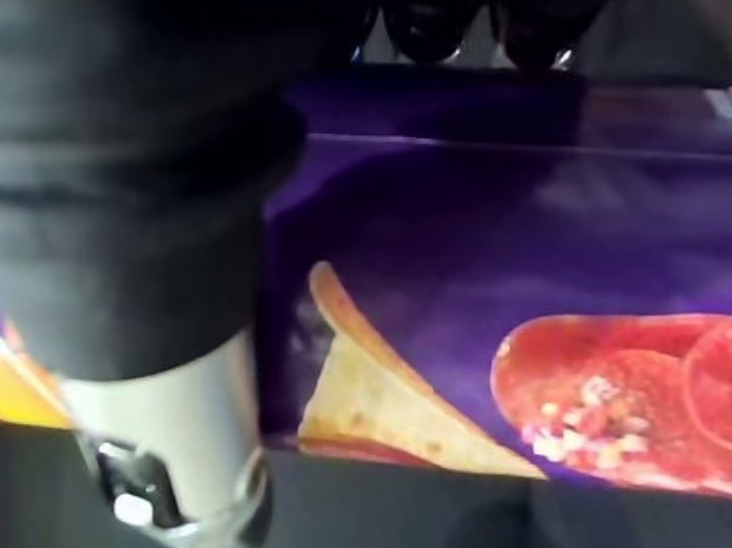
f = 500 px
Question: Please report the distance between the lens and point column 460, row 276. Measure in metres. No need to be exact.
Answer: 0.07 metres.

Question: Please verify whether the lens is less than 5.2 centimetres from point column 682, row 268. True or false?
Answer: False.

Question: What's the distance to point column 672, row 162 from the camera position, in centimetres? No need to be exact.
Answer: 7 centimetres.

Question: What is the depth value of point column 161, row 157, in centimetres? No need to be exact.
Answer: 5 centimetres.

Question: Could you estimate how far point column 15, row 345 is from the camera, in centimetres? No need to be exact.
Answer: 8 centimetres.

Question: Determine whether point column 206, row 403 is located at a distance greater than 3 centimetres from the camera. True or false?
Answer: True.

